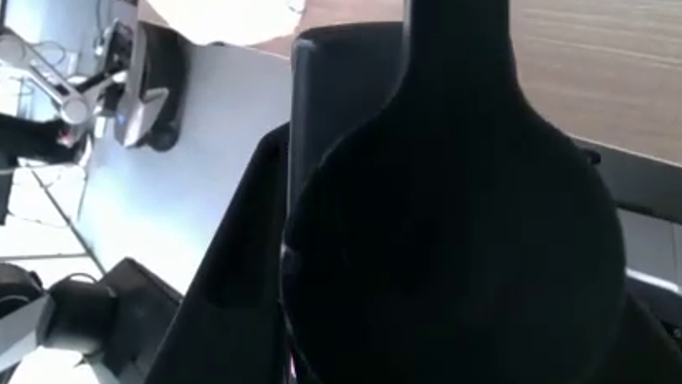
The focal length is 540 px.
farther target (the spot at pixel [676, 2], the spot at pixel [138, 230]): The spot at pixel [138, 230].
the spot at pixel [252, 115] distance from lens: 1.99 meters.
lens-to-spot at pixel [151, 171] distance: 2.52 meters.
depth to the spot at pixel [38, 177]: 3.25 meters.
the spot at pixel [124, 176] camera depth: 2.73 meters.
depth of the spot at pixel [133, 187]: 2.65 meters.
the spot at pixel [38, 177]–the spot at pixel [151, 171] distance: 1.19 meters.
